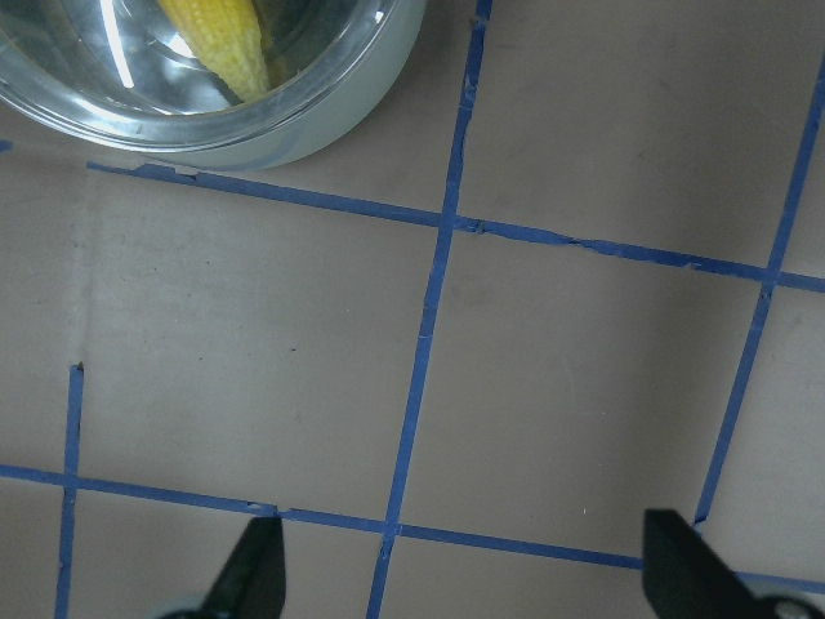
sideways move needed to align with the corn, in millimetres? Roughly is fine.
112 left
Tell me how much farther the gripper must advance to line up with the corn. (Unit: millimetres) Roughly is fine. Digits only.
166
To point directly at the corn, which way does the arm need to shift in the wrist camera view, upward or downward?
up
